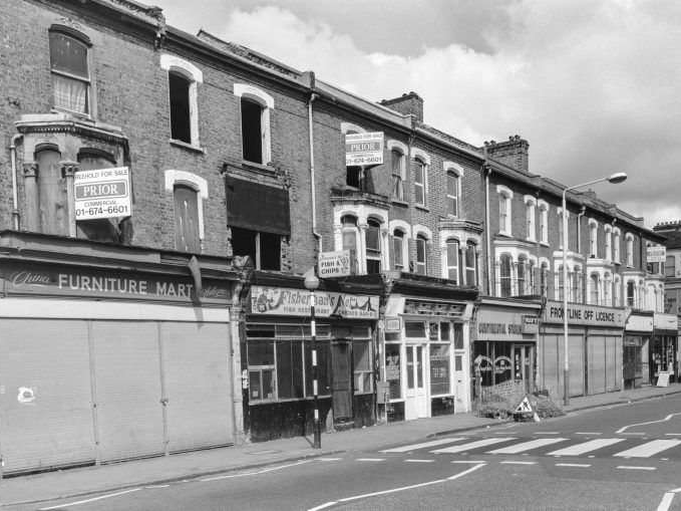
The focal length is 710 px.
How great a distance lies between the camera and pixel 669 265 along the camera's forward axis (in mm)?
63462

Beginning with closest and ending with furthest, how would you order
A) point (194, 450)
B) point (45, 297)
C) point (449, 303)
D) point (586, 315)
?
point (45, 297), point (194, 450), point (449, 303), point (586, 315)

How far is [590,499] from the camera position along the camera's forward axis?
10074mm

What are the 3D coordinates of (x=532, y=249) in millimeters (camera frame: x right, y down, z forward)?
(9474, -298, 35178)

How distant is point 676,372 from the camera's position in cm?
5044

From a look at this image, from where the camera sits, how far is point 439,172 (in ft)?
95.6

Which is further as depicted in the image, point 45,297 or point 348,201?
point 348,201

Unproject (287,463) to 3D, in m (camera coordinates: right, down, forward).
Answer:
(-1.16, 4.53, 15.56)

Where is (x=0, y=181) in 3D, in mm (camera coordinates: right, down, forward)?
(-6931, -1513, 14585)

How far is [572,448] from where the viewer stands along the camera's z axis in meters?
15.7

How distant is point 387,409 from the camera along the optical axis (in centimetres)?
2405

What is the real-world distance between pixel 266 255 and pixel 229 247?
5.76 feet

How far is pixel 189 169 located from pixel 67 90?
12.3 feet

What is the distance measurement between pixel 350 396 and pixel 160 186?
9.18m

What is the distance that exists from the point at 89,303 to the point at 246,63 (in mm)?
8735

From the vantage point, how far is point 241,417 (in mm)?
18599

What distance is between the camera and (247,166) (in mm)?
20443

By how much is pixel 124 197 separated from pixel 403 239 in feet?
44.5

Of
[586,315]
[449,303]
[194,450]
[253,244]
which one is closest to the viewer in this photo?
[194,450]

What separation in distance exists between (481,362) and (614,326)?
49.4 ft

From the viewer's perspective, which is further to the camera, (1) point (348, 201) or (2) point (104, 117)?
(1) point (348, 201)

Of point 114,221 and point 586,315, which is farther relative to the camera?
point 586,315

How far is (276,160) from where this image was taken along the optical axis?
21.5m
